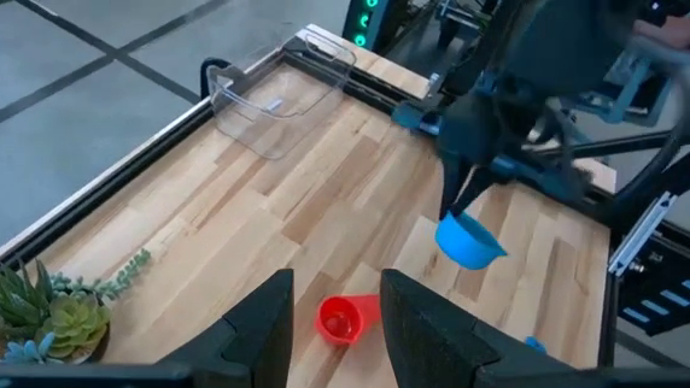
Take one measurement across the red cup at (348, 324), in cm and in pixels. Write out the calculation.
Physical size ≈ 6.1 cm
Edge pixels: (347, 295), (349, 343)
Size in pixels = sqrt((349 - 347)^2 + (343 - 295)^2) = 48 px
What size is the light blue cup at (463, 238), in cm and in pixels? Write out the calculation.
Physical size ≈ 5.8 cm
Edge pixels: (444, 219), (488, 263)
Size in pixels = sqrt((488 - 444)^2 + (263 - 219)^2) = 62 px
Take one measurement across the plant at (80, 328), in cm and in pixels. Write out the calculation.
Physical size ≈ 5.5 cm
Edge pixels: (51, 315), (100, 338)
Size in pixels = sqrt((100 - 51)^2 + (338 - 315)^2) = 54 px
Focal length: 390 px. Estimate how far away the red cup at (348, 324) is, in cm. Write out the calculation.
Depth = focal length * physical size / size in pixels = 390 * 6.1 / 48 = 49.6 cm
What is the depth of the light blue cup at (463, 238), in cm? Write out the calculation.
Depth = focal length * physical size / size in pixels = 390 * 5.8 / 62 = 36.5 cm
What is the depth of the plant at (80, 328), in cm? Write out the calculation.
Depth = focal length * physical size / size in pixels = 390 * 5.5 / 54 = 39.7 cm
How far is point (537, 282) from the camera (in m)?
0.622
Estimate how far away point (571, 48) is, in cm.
24.3
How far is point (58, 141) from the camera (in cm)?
168.7
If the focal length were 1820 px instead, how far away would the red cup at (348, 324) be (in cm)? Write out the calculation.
Depth = focal length * physical size / size in pixels = 1820 * 6.1 / 48 = 231.3 cm
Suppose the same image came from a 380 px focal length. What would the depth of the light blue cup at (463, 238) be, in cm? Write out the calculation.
Depth = focal length * physical size / size in pixels = 380 * 5.8 / 62 = 35.5 cm
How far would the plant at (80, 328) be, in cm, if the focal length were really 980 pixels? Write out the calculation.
Depth = focal length * physical size / size in pixels = 980 * 5.5 / 54 = 99.8 cm
